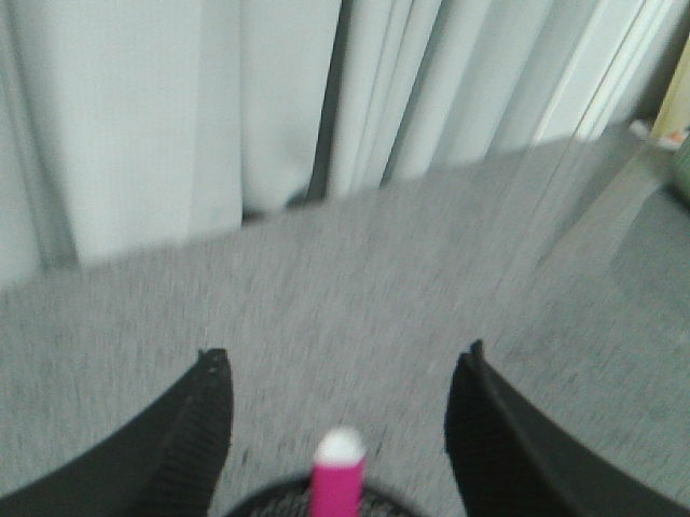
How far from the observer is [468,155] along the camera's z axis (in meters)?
0.657

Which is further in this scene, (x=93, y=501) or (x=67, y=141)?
(x=67, y=141)

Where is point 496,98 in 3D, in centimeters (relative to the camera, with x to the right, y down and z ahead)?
(17.5, -16.1, 61.9)

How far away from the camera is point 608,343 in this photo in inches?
16.73

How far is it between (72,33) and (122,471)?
0.277 meters

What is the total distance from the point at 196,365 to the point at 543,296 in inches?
16.04

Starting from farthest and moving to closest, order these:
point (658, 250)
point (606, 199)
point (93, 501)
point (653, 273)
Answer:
point (606, 199) > point (658, 250) > point (653, 273) > point (93, 501)

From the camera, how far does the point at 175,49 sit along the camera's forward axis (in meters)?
0.302

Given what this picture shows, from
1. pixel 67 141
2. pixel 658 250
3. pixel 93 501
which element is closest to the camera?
pixel 93 501

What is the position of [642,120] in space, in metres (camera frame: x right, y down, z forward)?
(0.532, -0.210, 0.964)

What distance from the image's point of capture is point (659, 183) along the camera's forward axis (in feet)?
2.420

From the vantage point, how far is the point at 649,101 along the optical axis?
0.952m

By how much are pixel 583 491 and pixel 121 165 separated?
0.324 m

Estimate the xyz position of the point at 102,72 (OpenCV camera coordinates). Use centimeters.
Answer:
(-13.4, -9.1, 29.5)

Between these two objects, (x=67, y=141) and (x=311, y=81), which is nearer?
(x=67, y=141)

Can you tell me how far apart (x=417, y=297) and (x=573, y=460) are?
0.339 m

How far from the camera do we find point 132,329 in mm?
320

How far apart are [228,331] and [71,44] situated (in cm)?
18.4

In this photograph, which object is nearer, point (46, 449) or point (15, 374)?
point (46, 449)

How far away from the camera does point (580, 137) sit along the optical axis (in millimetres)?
821

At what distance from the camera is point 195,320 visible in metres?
0.337

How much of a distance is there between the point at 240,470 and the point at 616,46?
74.6cm

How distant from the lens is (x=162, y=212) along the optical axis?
36.9 centimetres
